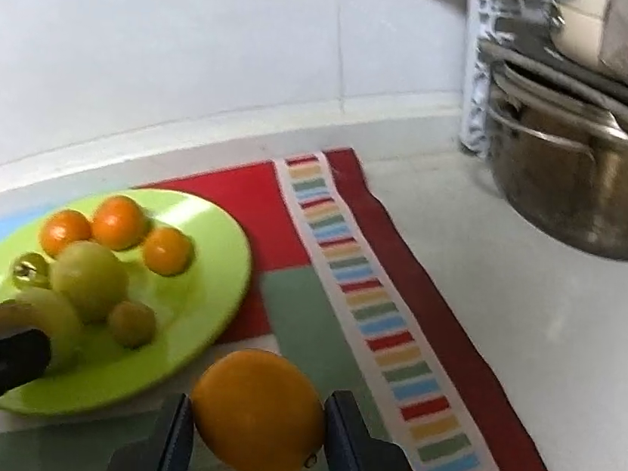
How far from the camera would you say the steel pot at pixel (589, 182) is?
Roughly 26.6 cm
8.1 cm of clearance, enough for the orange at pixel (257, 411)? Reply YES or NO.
YES
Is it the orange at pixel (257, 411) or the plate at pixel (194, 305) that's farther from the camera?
The plate
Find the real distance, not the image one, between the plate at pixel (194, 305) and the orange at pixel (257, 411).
Roughly 17.2 cm
